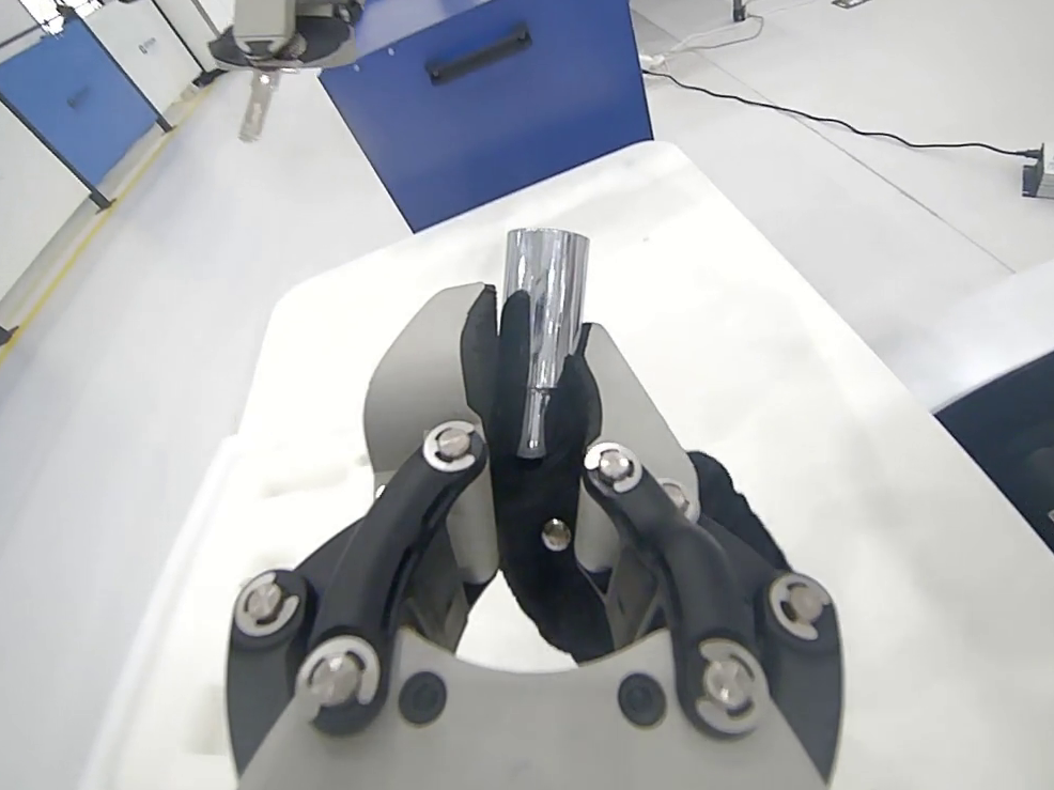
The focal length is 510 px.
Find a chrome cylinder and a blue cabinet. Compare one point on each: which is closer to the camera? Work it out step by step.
Chrome cylinder: at (547, 291), depth ≈ 11.0 cm
Blue cabinet: at (493, 75), depth ≈ 67.4 cm
Depths: 11.0 < 67.4
Closer to the camera: chrome cylinder
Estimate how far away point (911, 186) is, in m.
1.329
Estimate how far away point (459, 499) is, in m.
0.081
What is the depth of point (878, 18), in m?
1.931
